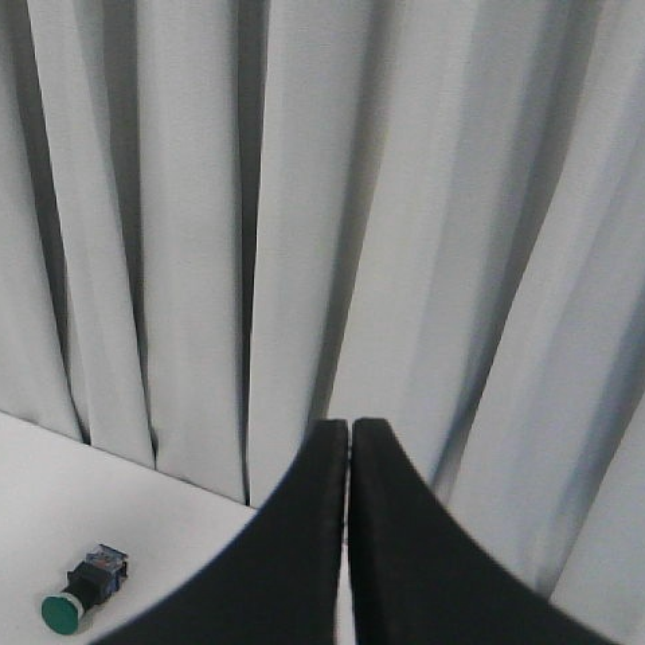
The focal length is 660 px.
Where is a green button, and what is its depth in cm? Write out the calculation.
Location: (58, 612)
Opposite edges: (42, 614), (77, 614)
Span in pixels = 77 - 42 = 35 px
Real span: about 3.1 cm
Depth = focal length * real span / span in pixels = 660 * 3.1 / 35 = 58.5 cm
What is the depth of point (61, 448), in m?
0.786
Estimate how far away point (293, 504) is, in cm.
8.3
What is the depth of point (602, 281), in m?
0.480
